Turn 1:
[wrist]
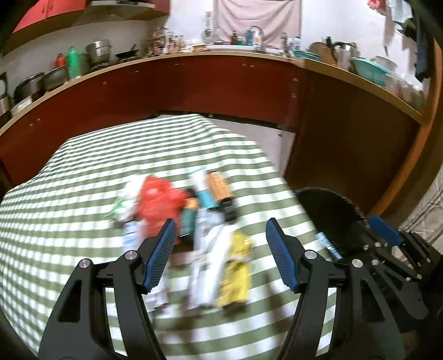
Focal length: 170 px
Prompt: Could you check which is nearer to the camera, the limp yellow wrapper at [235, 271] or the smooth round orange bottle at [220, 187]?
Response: limp yellow wrapper

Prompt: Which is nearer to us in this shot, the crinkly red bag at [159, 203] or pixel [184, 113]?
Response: crinkly red bag at [159, 203]

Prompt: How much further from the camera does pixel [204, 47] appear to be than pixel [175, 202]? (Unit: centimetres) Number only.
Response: 148.4

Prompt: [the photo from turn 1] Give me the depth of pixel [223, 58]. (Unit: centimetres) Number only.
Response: 136.1

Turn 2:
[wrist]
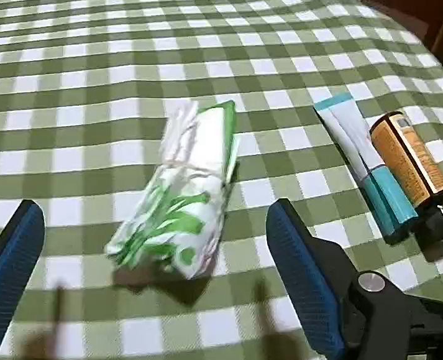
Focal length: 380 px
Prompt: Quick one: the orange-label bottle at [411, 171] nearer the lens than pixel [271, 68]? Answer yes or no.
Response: yes

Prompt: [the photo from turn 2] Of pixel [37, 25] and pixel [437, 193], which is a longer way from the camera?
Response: pixel [37, 25]

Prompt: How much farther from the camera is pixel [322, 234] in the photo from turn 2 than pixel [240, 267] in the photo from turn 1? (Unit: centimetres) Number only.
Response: 3.1

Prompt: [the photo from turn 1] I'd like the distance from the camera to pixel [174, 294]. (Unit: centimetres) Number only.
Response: 13.6

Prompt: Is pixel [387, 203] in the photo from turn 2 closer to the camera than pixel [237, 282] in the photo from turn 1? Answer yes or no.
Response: no

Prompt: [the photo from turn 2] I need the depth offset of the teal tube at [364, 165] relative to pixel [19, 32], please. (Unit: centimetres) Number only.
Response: -5.7

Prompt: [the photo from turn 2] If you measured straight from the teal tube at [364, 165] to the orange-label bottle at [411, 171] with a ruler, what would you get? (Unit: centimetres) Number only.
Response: 2.4

